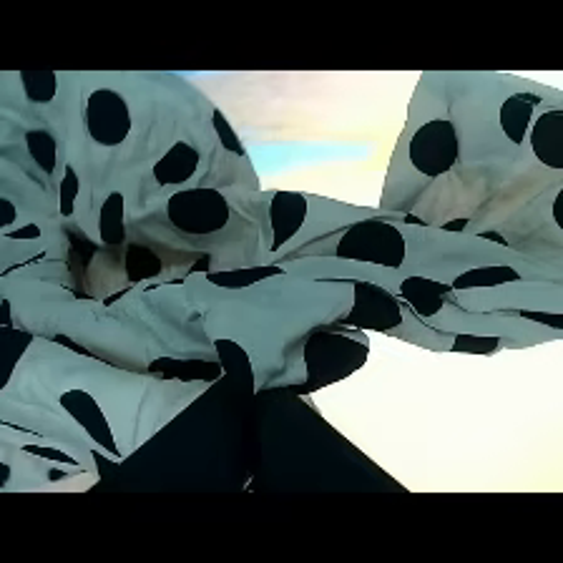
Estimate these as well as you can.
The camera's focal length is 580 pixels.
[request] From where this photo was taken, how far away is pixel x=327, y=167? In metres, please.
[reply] 0.306 metres
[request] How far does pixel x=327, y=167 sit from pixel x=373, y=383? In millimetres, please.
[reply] 116 millimetres
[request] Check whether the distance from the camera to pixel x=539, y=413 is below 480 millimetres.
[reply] yes
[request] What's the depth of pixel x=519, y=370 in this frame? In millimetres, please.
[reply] 271 millimetres
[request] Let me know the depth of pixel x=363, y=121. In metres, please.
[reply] 0.299 metres
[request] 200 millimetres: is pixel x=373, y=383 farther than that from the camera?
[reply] yes
